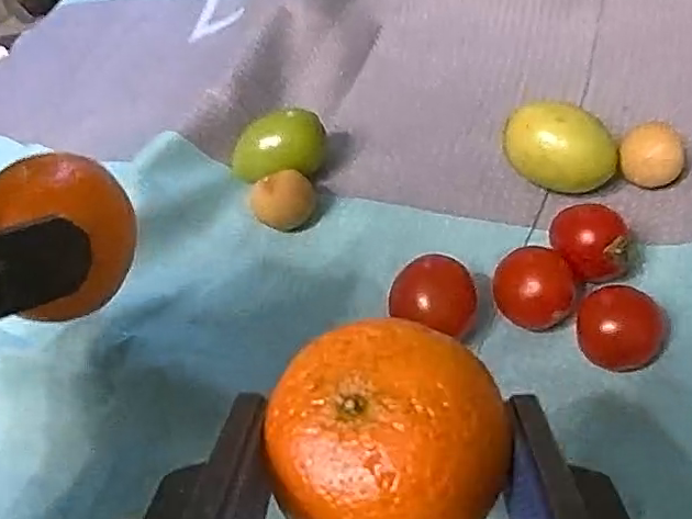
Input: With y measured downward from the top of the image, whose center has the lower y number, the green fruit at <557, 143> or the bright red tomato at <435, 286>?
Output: The green fruit
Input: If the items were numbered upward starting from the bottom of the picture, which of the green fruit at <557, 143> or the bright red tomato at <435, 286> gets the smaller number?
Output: The bright red tomato
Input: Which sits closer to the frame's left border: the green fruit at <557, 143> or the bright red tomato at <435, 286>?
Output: The bright red tomato
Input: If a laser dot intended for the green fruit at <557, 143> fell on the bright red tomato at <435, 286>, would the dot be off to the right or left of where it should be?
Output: Left
